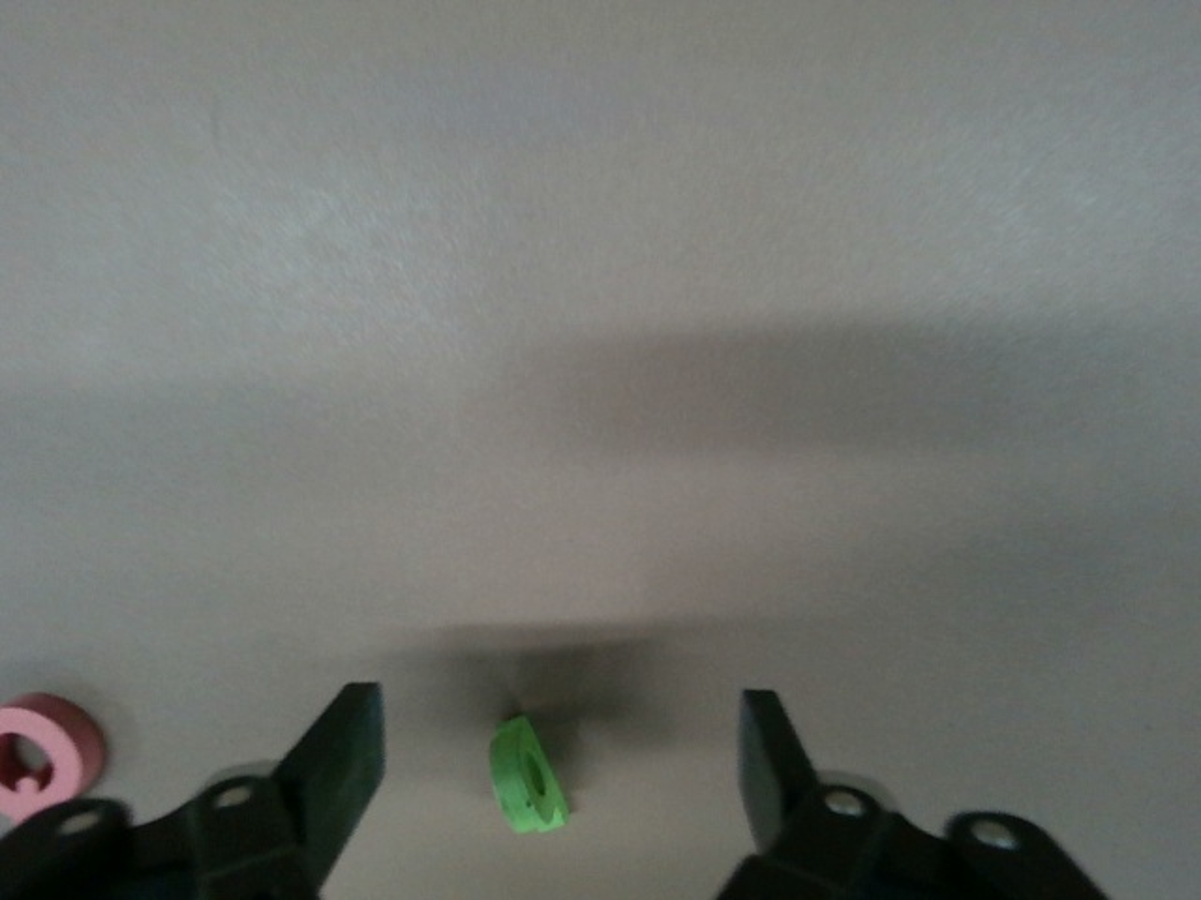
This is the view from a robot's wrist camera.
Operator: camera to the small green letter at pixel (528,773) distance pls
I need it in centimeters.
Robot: 18.5 cm
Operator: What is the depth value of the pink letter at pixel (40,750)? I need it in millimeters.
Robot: 198 mm
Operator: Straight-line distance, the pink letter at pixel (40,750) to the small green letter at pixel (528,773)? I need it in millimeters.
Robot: 136 mm
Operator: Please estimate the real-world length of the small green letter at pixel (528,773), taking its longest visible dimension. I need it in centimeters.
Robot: 2.9 cm
